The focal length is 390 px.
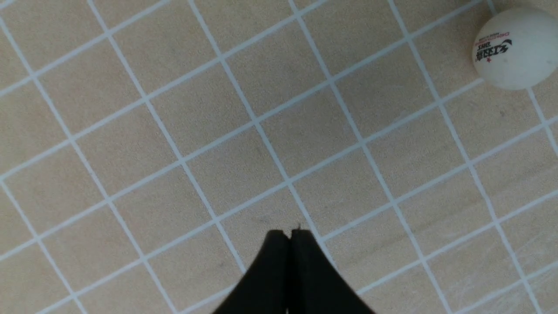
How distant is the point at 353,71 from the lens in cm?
21.7

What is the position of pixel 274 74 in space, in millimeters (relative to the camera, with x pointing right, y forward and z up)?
(-4, 216, 48)

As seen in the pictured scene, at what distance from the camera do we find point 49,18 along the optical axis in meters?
0.211

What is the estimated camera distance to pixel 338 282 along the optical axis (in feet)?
0.280

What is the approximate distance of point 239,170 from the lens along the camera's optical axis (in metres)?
0.222

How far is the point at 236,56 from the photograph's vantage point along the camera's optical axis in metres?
0.215

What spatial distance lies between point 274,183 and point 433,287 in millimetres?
112

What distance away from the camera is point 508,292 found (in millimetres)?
233

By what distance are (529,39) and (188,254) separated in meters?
0.205

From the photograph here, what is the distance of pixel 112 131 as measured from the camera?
0.716ft

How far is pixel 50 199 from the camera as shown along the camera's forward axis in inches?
8.73

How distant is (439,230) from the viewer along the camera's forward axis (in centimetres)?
22.7

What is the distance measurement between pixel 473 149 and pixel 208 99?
151 millimetres

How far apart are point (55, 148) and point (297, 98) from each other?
13.7 cm

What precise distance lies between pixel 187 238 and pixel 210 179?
0.120ft

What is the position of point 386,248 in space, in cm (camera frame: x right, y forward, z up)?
(6.1, 22.8, -5.0)

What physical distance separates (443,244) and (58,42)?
24.2cm

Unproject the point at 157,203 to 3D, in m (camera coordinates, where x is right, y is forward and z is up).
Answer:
(-0.070, 0.223, -0.024)

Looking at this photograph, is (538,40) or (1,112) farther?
(1,112)

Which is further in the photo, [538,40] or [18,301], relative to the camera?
[18,301]
